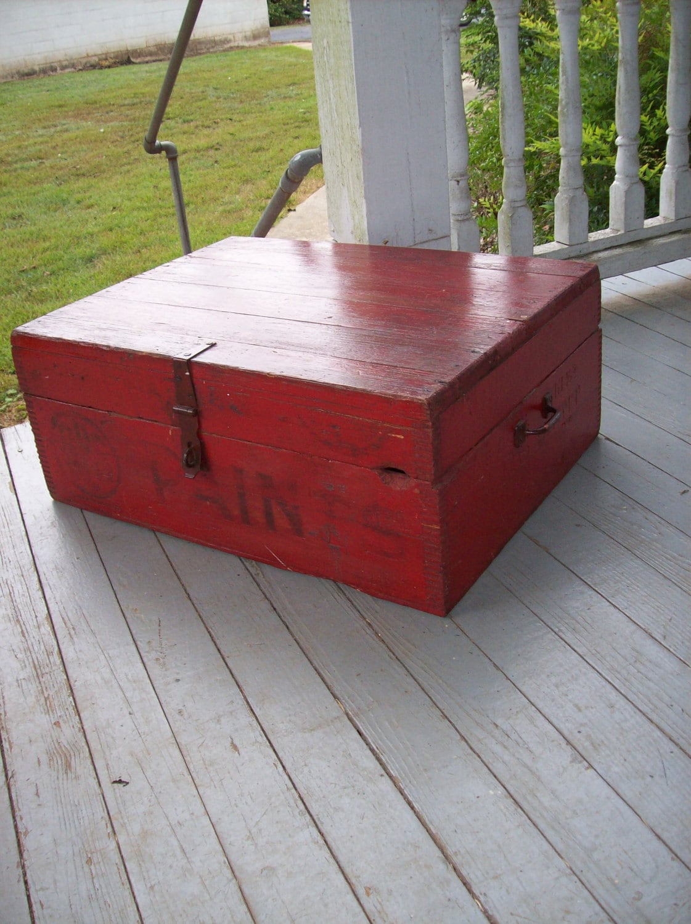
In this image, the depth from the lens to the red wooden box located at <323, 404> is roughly 201.1 cm.
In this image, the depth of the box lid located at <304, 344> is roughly 211.4 cm.
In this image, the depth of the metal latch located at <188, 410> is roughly 214.4 cm.
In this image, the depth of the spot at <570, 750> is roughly 183.9 cm.
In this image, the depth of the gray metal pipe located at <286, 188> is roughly 294.9 cm.
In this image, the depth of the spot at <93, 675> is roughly 203.8 cm.
